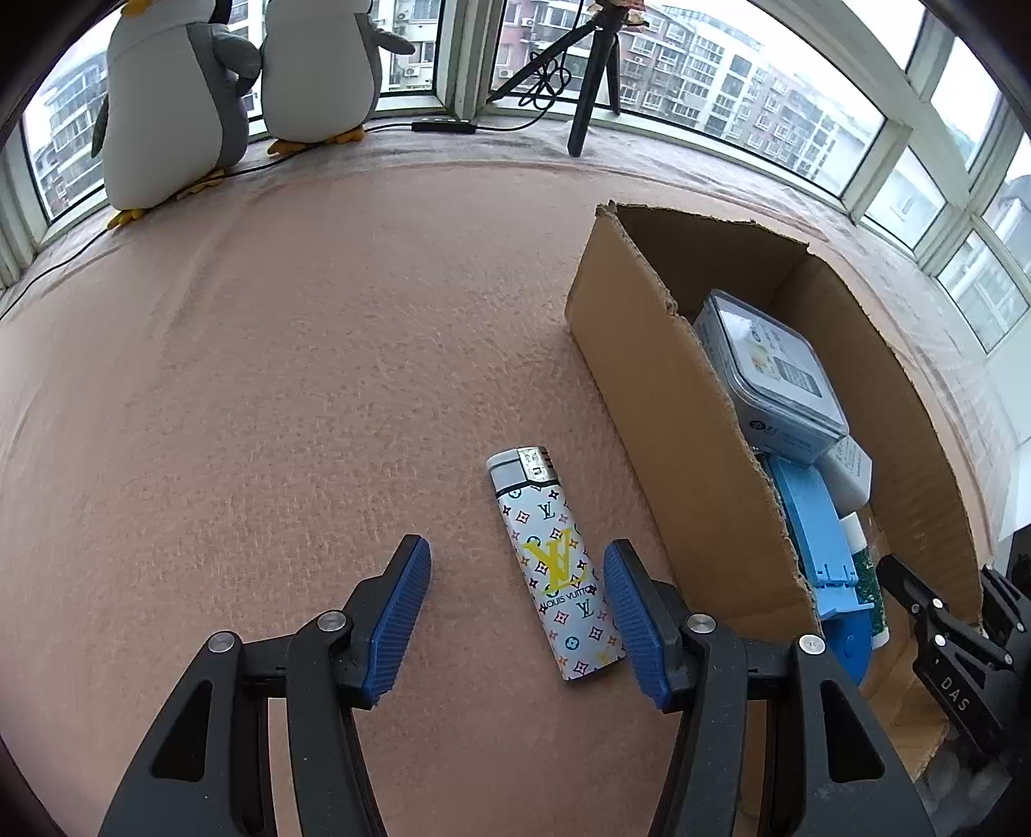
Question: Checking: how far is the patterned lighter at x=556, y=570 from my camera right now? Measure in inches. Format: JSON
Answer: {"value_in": 5}

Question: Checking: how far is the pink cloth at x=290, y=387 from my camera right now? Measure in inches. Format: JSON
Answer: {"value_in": 6}

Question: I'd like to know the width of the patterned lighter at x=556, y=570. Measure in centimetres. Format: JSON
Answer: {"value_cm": 2}

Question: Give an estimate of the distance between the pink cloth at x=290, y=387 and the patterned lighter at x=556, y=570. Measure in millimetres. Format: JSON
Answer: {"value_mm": 131}

